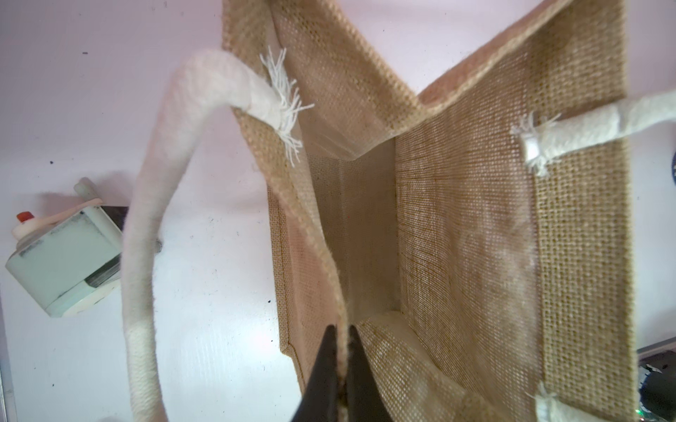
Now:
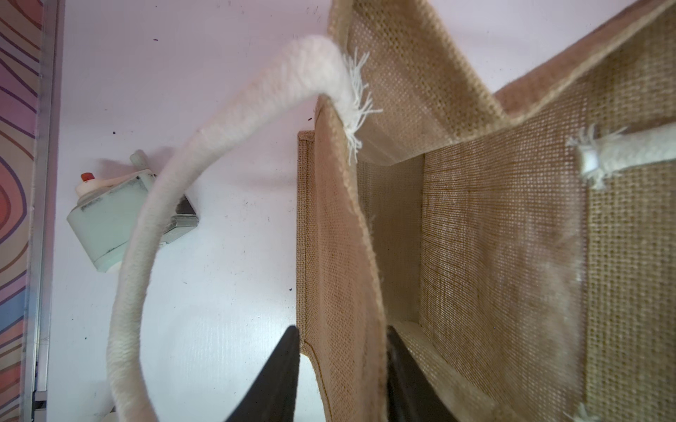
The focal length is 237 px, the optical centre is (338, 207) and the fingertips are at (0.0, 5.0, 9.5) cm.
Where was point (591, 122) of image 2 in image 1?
[531, 109]
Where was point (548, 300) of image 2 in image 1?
[507, 286]
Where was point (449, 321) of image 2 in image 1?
[427, 307]
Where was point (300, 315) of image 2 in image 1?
[282, 318]
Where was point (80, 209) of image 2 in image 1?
[19, 255]
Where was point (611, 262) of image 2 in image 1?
[559, 246]
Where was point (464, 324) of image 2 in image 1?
[440, 310]
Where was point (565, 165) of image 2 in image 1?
[512, 153]
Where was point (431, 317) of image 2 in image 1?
[411, 305]
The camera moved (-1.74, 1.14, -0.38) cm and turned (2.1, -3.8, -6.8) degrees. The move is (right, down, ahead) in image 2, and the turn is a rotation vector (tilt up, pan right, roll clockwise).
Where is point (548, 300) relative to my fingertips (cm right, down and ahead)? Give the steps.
Same point in image 1: (507, 286)
Lens distortion: small
Without the rotation = (507, 286) rotated by (-2.1, 3.8, 6.8) degrees = (523, 322)
Shift in x = 523 − 548 = -25 px
Pixels from centre = 523 − 338 = 185 px
Depth = (focal length × move right − pixels from centre × move ahead) / shift = (237 × (-1.74) − 185 × (-0.38)) / (-25) = (-412.38 − (-70.3)) / (-25) = -342.08 / (-25) = 13.7 cm
Right of the camera ≈ 12.2 cm
Down from the camera ≈ 5.1 cm
Offset = (right, down, depth) − fingertips = (12.2, 5.1, 13.7) − (0.0, 5.0, 9.5) = (12.2, 0.1, 4.2) cm
Between the fingers? no
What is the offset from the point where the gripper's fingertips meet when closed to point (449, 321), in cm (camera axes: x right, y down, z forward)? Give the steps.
Same point in image 1: (427, 307)
Lens distortion: small
Without the rotation = (427, 307) rotated by (-2.1, 3.8, 6.8) degrees = (433, 332)
Shift in x = 433 − 449 = -16 px
Pixels from centre = 433 − 338 = 95 px
Depth = (focal length × move right − pixels from centre × move ahead) / shift = (237 × (-1.74) − 95 × (-0.38)) / (-16) = (-412.38 − (-36.1)) / (-16) = -376.28 / (-16) = 23.5 cm
Right of the camera ≈ 11.0 cm
Down from the camera ≈ 10.7 cm
Offset = (right, down, depth) − fingertips = (11.0, 10.7, 23.5) − (0.0, 5.0, 9.5) = (11.0, 5.7, 14.0) cm
Between the fingers? no
